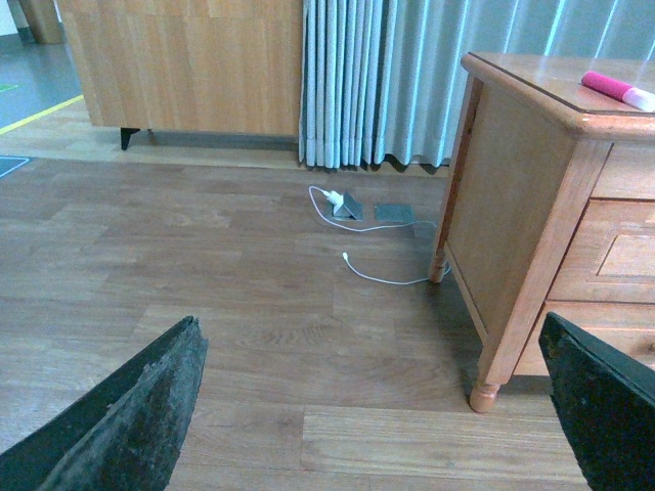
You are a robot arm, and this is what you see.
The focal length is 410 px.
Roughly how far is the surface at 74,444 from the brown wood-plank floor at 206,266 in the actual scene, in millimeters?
1035 millimeters
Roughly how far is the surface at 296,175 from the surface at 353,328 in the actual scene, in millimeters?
849 millimeters
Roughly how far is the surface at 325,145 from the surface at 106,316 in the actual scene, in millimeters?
969 millimeters
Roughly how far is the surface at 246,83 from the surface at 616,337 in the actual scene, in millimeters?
1418 millimeters
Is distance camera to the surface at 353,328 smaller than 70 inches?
Yes
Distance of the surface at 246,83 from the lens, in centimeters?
154 centimeters
